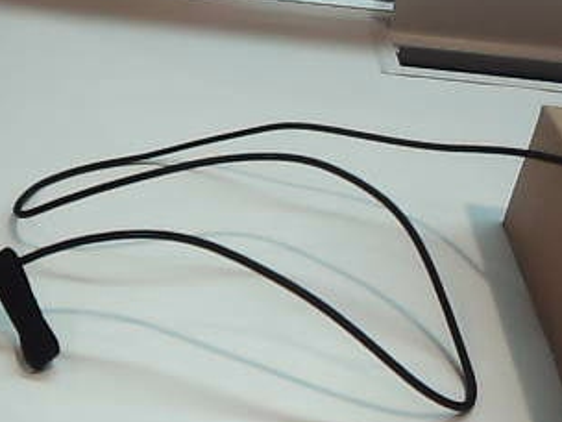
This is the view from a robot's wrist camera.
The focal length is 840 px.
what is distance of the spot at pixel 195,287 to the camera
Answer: 37.3 centimeters
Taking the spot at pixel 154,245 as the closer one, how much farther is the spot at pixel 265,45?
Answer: 27.1 centimeters
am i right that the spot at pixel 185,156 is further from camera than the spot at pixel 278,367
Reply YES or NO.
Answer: YES
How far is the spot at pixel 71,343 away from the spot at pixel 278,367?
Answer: 8.4 centimeters
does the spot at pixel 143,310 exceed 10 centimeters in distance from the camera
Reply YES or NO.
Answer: YES
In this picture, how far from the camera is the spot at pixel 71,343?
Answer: 32.6 centimeters
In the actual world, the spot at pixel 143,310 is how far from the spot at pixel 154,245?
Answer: 5.3 centimeters
